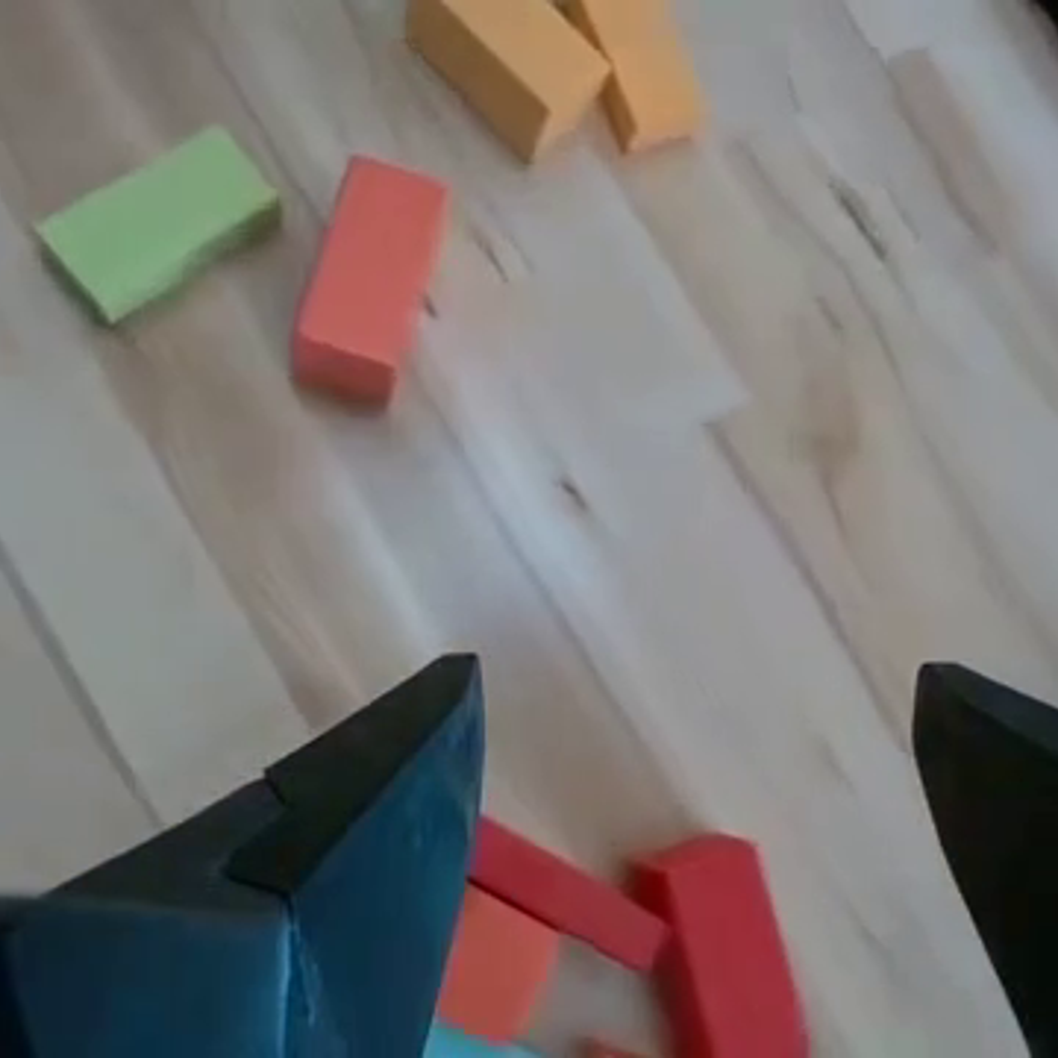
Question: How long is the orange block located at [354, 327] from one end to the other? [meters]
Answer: It's 0.068 m long.

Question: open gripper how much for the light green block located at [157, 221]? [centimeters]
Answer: About 3.1 cm.

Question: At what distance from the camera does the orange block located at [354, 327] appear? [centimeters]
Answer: I'd estimate 26.2 cm.

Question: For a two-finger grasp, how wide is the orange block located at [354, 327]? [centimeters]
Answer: 2.9 cm or so.

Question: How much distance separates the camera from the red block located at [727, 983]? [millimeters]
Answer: Depth: 252 mm.

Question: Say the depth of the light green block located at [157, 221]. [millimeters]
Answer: I'd say 268 mm.

